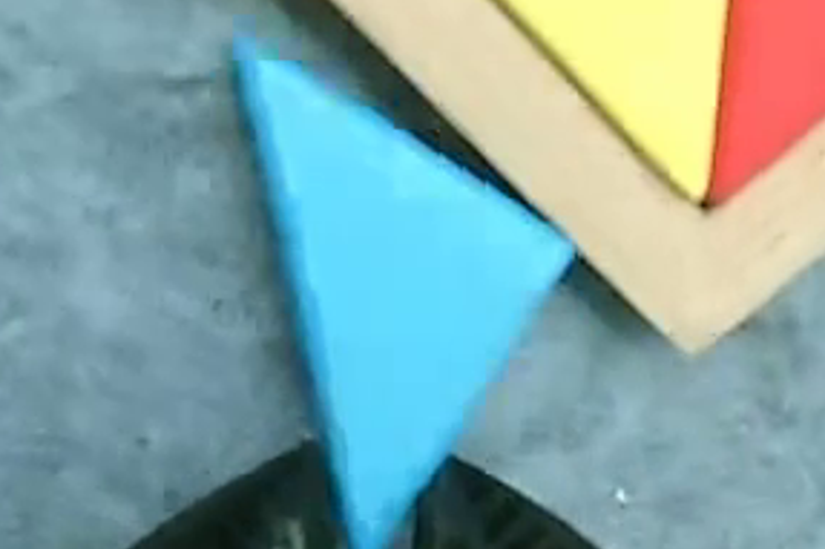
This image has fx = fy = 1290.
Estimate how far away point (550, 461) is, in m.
0.128
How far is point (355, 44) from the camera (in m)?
0.113
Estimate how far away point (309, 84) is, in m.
0.109
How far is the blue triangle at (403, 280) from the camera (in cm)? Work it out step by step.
True size ~ 2.3 cm
Edge pixels: (298, 305), (566, 242)
Apparent size = sqrt((566 - 298)**2 + (305 - 242)**2) = 275 px
Depth = focal length * true size / apparent size = 1290 * 2.3 / 275 = 10.8 cm
